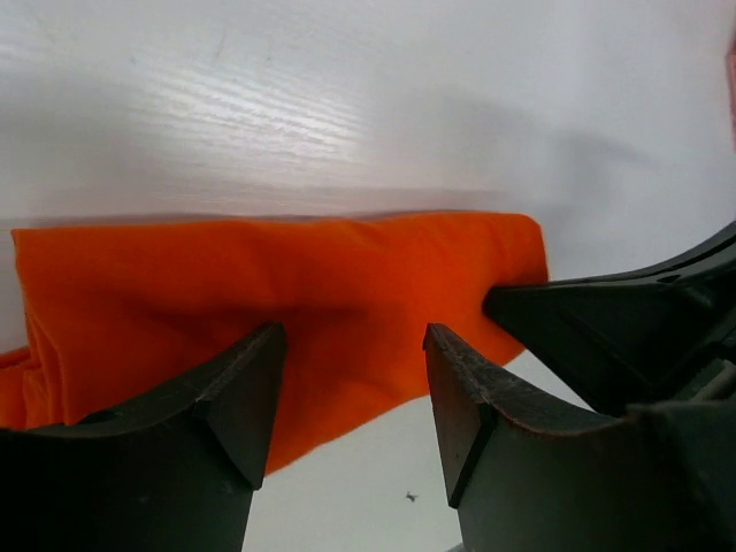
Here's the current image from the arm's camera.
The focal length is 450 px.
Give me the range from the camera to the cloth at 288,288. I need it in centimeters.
15.8
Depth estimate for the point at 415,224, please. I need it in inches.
7.6
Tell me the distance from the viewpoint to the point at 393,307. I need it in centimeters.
18.0
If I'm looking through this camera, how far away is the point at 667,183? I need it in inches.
16.2
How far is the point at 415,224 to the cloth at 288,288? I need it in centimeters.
6.5
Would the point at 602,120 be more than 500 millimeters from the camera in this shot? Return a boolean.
false
